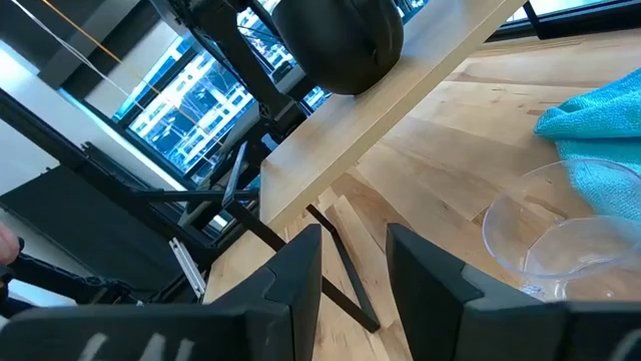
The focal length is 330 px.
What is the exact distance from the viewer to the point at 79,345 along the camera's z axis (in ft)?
0.118

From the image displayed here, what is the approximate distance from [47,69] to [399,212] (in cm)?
385.1

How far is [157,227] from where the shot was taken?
723 millimetres

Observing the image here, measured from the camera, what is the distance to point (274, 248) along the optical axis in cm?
24.9

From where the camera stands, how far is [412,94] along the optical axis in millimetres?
234

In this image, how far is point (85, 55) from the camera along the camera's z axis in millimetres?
3001

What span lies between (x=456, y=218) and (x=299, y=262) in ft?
0.935

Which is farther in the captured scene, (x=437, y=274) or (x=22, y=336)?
(x=437, y=274)

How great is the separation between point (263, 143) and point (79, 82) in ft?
10.348

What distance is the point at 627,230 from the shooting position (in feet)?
0.639

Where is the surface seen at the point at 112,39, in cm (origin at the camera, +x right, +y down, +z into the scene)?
(-203.7, -134.0, 304.9)

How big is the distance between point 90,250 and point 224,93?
1873 millimetres

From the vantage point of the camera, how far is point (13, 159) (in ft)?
8.919

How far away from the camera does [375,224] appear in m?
0.418

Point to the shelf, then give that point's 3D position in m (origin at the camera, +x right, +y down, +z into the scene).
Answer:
(346, 125), at (0.017, -0.048, 0.284)

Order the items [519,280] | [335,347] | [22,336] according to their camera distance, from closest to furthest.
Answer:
[22,336]
[519,280]
[335,347]

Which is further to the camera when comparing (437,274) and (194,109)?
(194,109)

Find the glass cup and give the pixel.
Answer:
[566,246]

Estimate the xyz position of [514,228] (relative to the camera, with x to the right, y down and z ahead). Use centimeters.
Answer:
(15.7, 4.0, 27.1)
